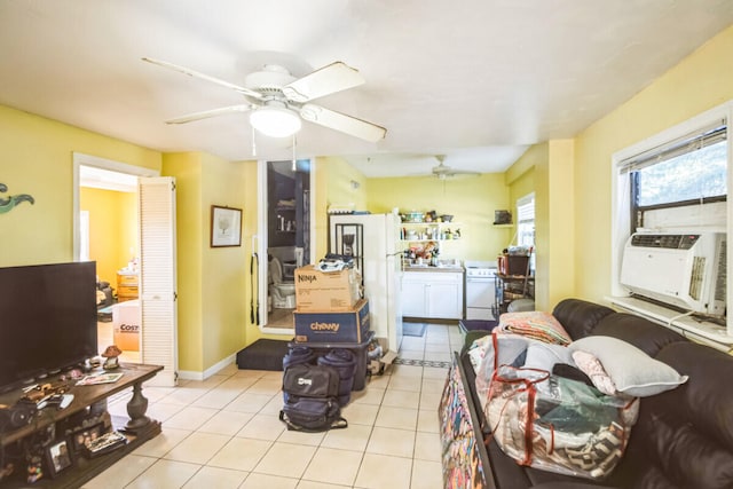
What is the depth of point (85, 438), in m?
2.111
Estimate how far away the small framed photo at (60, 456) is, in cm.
190.7
